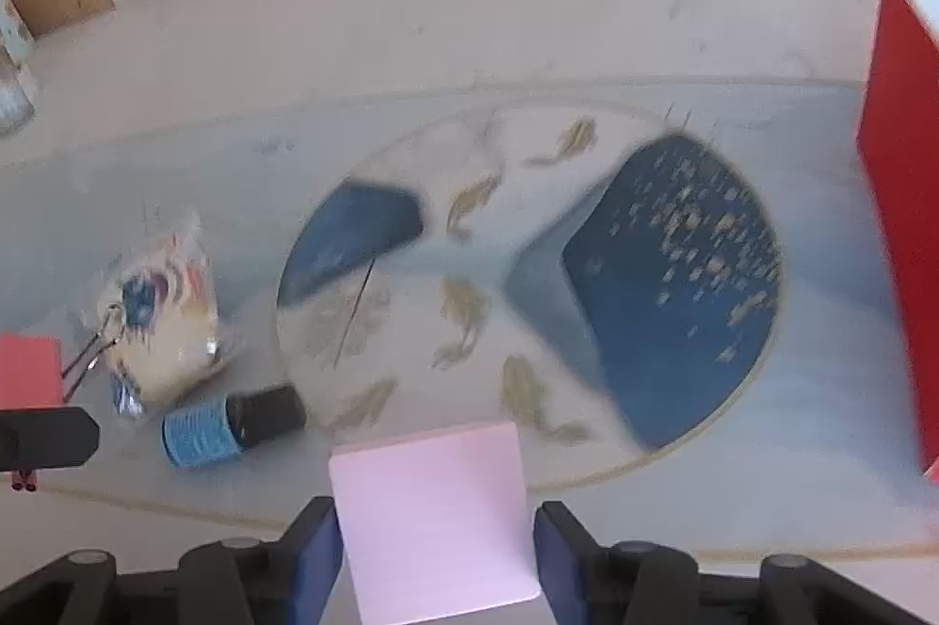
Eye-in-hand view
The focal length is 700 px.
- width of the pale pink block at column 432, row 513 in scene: 0.038 meters
